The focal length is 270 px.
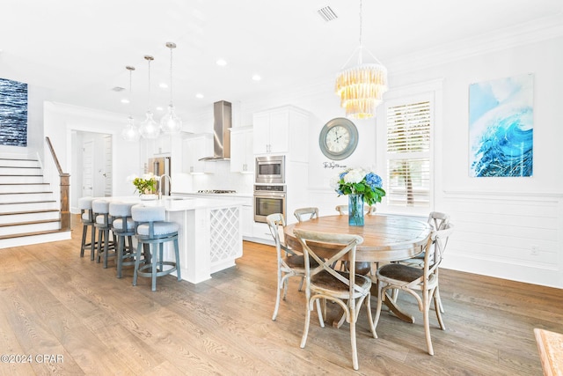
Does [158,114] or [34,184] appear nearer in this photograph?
[34,184]

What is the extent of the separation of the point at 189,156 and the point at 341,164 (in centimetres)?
411

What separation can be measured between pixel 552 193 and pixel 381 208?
6.24 ft

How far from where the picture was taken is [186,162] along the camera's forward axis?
7082 mm

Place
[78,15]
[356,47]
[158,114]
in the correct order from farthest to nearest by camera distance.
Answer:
[158,114] → [356,47] → [78,15]

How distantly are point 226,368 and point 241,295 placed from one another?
111cm

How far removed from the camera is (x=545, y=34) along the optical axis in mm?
3129

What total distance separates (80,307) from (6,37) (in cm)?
356

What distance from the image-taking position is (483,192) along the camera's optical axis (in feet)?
11.4

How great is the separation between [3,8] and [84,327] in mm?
3365

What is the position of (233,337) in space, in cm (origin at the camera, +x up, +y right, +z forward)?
(-115, -37, 211)

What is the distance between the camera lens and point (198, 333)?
2168mm

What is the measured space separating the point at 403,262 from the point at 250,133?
3.82 m

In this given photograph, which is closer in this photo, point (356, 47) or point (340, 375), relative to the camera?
point (340, 375)

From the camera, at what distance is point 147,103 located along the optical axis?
6363 millimetres

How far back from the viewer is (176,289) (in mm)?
3029

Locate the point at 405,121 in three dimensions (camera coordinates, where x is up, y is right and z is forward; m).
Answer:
(0.98, 1.83, 4.02)

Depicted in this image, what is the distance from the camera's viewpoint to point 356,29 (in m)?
3.24

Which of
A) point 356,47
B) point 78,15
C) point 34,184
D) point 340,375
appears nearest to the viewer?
point 340,375

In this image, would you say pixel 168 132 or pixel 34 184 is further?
pixel 34 184

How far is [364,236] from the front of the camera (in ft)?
6.89

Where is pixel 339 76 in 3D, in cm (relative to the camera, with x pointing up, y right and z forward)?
(106, 55, 259)

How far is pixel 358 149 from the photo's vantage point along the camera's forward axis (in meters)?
4.51
